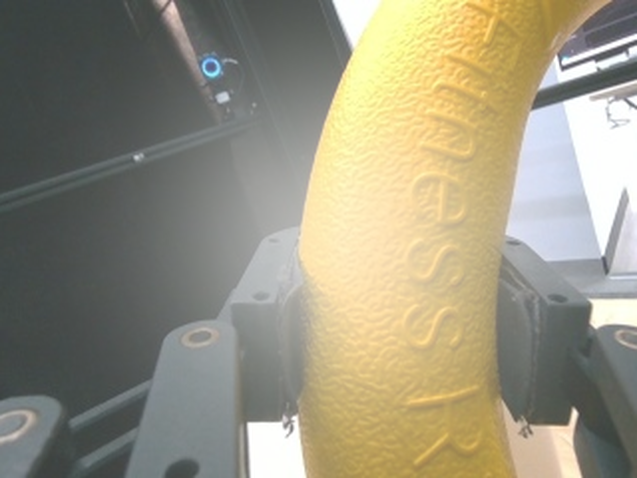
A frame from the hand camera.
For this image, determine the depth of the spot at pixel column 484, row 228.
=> 0.076 metres
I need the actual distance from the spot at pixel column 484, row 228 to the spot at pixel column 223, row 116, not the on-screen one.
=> 1.493 metres
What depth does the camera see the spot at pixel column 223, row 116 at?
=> 1.472 metres
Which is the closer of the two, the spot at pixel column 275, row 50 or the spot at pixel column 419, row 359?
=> the spot at pixel column 419, row 359
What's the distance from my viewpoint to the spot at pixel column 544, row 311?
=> 0.070 metres
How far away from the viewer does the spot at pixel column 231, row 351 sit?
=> 0.068 metres
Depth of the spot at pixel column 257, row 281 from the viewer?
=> 0.081 metres
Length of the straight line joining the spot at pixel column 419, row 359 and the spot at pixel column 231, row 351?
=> 0.031 metres
